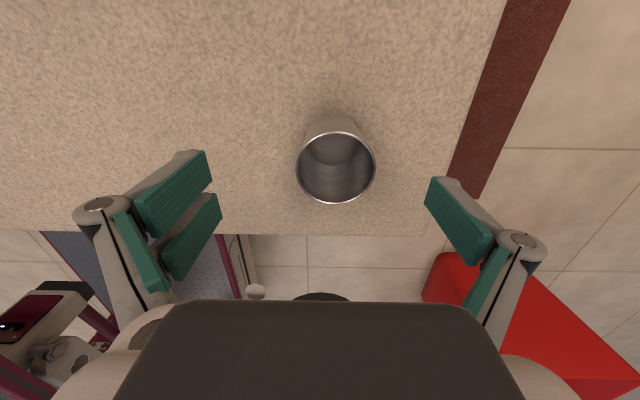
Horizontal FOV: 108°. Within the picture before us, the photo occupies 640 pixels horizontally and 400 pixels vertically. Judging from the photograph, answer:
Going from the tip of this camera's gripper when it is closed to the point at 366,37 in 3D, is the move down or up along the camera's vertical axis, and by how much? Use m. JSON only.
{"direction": "up", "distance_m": 0.143}

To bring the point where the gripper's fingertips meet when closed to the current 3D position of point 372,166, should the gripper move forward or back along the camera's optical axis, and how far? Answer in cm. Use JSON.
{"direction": "forward", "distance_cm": 7.2}

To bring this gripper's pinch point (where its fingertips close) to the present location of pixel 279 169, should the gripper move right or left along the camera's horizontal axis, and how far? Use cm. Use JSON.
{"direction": "left", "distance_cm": 5.1}

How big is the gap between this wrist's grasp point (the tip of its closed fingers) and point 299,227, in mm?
217

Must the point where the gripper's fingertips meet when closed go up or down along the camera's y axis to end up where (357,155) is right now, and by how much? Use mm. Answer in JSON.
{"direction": "up", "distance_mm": 42}

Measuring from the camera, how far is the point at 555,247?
101.2 cm

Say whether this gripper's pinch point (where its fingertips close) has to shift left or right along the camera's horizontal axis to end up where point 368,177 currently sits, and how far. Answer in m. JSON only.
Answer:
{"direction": "right", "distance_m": 0.044}

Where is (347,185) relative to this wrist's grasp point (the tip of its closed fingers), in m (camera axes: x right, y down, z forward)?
(0.028, -0.008, 0.105)

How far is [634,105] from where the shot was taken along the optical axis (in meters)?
0.689

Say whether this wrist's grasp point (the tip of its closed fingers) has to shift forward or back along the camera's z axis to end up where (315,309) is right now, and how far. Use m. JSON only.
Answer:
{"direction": "back", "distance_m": 0.111}

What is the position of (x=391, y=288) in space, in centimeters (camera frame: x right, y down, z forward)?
(36.4, 45.1, 118.4)

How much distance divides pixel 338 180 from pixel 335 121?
2.47 inches

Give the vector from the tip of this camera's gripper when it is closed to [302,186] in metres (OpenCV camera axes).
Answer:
(-0.016, -0.006, 0.078)

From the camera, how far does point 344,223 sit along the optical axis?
337mm

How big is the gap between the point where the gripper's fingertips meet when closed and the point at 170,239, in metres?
0.077

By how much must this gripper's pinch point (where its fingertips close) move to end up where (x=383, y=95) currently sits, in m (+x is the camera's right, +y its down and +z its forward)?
(0.066, -0.102, 0.109)

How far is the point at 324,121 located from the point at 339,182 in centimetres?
6.4

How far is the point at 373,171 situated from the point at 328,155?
0.082 metres

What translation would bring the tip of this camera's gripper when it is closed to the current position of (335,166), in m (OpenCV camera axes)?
(0.018, -0.033, 0.142)

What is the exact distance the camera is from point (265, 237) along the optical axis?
3.282ft
